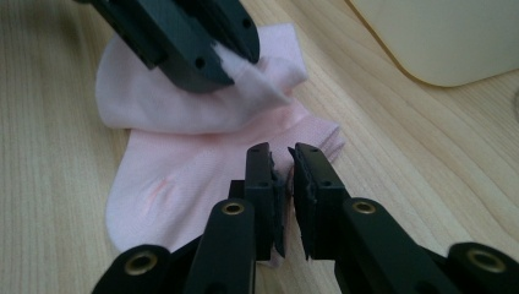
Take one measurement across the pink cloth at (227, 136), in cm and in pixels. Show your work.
True size ≈ 9.3 cm
Endpoints: (127, 145), (338, 128)
Size in the image = √((338 - 127)² + (145 - 128)²) = 212 px
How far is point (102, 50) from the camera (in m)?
0.156
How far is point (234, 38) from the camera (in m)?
0.083
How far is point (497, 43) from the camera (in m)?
0.122
